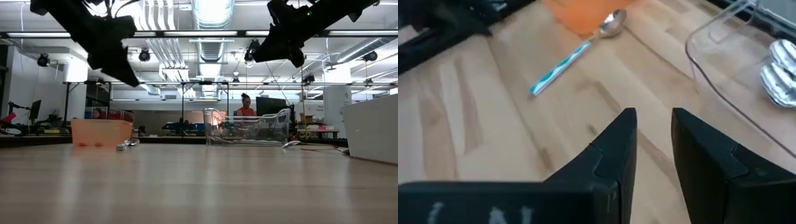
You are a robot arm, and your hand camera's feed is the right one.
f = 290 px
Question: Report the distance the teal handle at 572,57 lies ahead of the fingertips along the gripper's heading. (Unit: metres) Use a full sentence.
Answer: To be level with the teal handle at 572,57, the gripper must still advance 0.345 metres.

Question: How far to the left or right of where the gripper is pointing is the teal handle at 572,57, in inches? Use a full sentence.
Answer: The TCP must translate sideways to align with the teal handle at 572,57, by 4.2 inches left.

